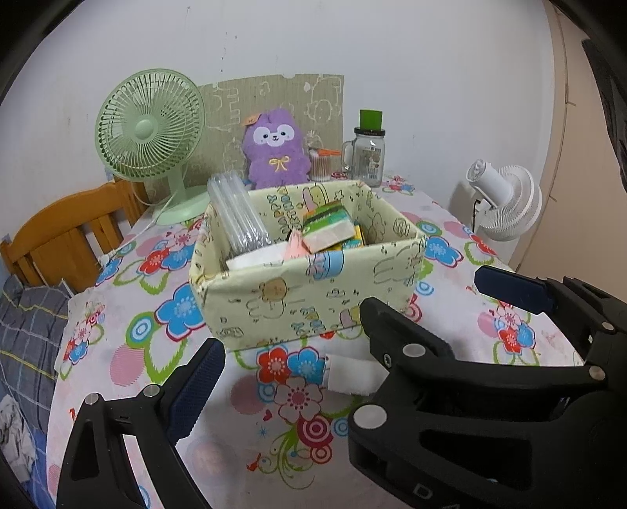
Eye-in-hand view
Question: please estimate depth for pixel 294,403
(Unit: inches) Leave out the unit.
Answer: 7.1

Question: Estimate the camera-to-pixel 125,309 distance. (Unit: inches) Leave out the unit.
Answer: 10.0

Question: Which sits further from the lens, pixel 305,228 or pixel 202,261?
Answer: pixel 305,228

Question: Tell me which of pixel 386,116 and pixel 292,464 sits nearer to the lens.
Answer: pixel 292,464

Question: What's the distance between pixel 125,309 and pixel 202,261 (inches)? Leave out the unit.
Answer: 7.8

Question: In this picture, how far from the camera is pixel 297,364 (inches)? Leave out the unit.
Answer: 8.3

